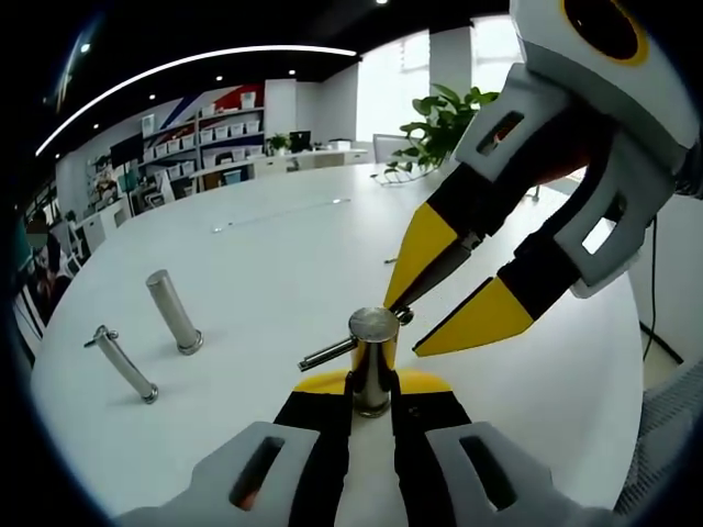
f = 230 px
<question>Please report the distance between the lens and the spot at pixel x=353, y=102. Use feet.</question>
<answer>About 12.4 feet.</answer>
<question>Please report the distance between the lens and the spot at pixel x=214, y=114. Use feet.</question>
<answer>About 10.9 feet.</answer>
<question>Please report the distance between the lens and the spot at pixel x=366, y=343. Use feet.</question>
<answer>About 0.3 feet.</answer>
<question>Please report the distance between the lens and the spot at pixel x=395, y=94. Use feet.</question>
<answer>About 9.5 feet.</answer>
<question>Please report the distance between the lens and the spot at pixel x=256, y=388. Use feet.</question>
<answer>About 0.4 feet.</answer>
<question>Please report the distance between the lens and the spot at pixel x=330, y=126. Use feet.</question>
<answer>About 15.2 feet.</answer>
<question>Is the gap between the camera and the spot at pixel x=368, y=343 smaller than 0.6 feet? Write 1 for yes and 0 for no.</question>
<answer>1</answer>
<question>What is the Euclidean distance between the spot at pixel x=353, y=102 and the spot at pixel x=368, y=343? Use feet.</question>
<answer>About 16.4 feet.</answer>
